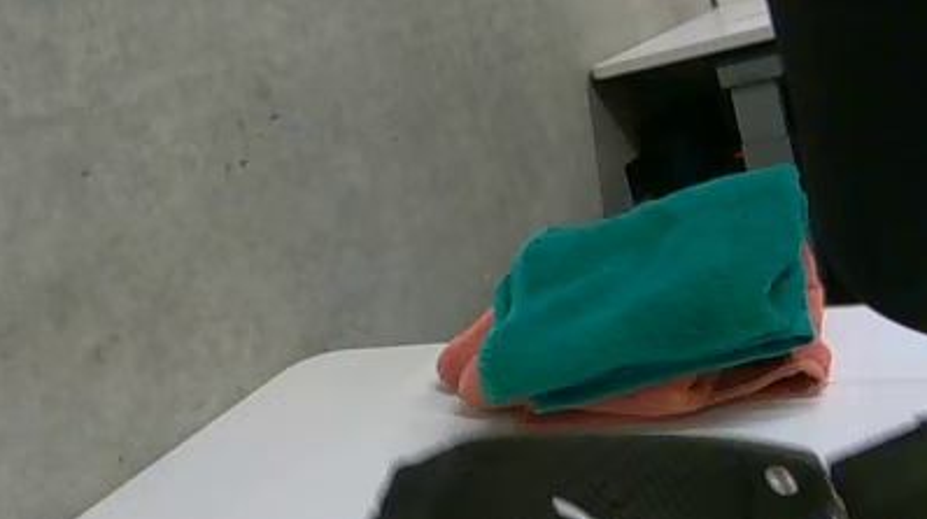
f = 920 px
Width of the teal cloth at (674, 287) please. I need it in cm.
11.1cm
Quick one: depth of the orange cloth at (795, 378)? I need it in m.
0.566m
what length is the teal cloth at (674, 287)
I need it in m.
0.192m
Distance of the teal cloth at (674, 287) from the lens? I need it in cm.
53.2cm
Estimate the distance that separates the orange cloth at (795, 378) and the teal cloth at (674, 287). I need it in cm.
11.0cm
